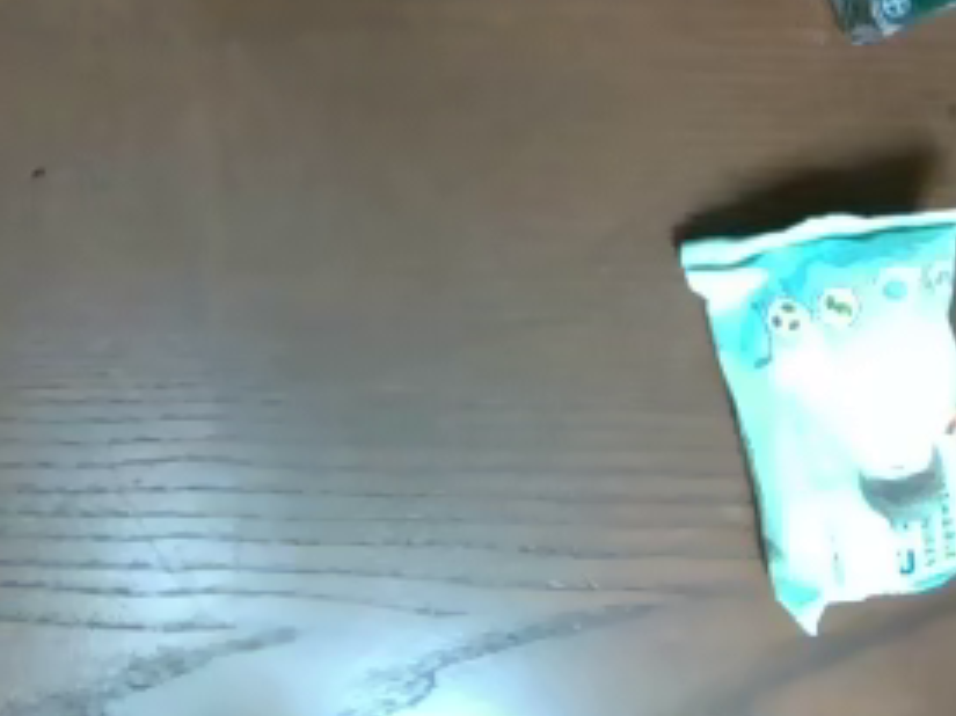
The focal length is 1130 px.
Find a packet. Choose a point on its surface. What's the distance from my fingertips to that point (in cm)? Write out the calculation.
Where the fingertips would meet: at (459, 628), depth: about 9.5 cm
Packet: at (884, 484), depth: about 31.9 cm
Forward = object depth - fingertip depth = 31.9 - 9.5 = 22.4 cm
Right of the fingertips: about 11.8 cm
Down from the fingertips: about 3.9 cm
Distance = sqrt(forward^2 + right^2 + down^2) = sqrt(22.4^2 + 11.8^2 + 3.9^2) = 25.6 cm
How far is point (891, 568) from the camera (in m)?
0.32
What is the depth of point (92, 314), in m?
0.30
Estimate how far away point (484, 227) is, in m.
0.32
